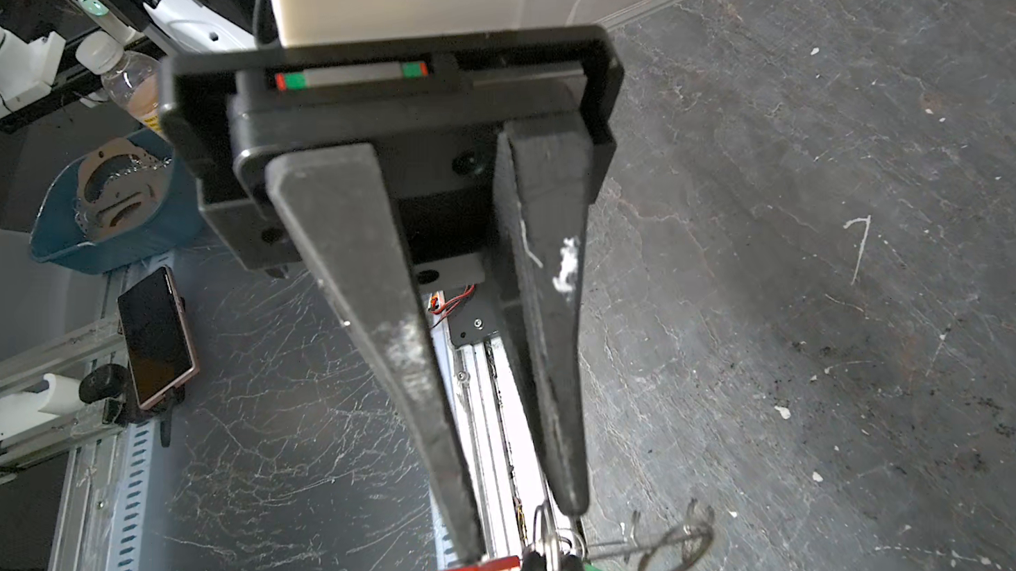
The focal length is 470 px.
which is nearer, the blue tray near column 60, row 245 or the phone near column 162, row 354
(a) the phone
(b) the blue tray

a

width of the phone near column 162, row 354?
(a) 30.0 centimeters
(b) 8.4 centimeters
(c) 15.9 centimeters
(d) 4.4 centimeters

b

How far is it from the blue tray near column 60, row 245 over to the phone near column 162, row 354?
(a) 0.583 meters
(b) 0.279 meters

b

